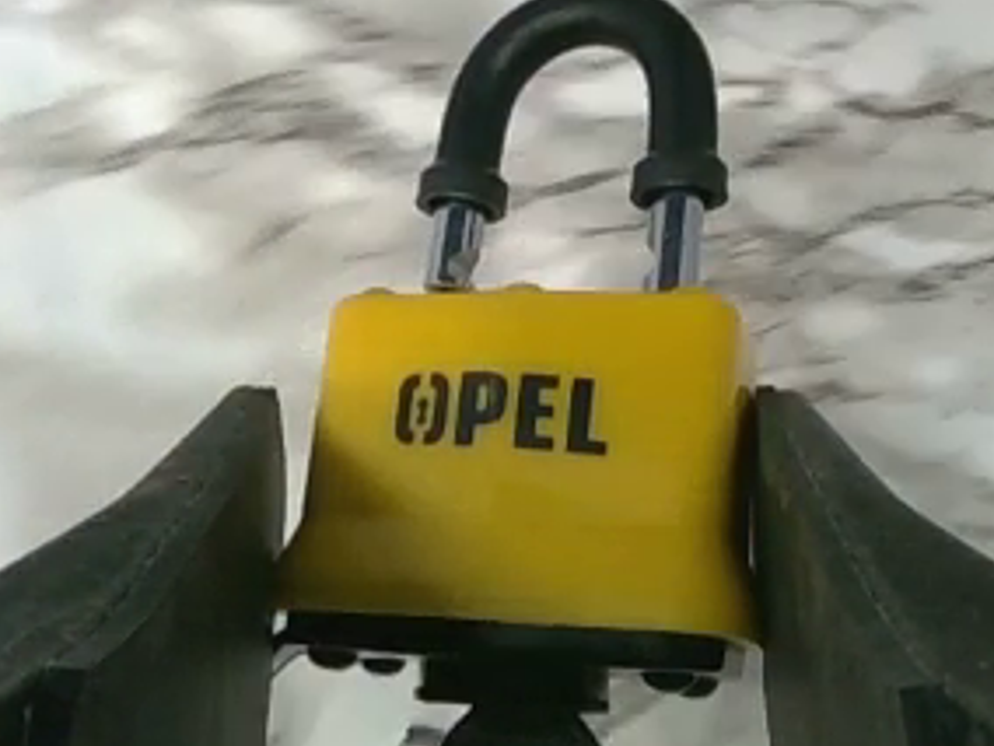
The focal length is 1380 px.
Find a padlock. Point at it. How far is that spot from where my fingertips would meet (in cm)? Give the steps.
Where the fingertips would meet: pixel (533, 428), depth ≈ 14.9 cm
Padlock: pixel (523, 509), depth ≈ 12.7 cm
Forward = object depth − fingertip depth = 12.7 − 14.9 = -2.2 cm
Right of the fingertips ≈ 0.0 cm
Down from the fingertips ≈ 0.5 cm
Straight-line distance = √(forward² + right² + down²) = √((-2.2)² + 0.0² + 0.5²) = 2.3 cm
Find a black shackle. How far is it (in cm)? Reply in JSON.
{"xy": [677, 183], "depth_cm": 15.0}
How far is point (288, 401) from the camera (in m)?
0.223
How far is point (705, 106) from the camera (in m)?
0.155
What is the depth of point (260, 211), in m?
0.229
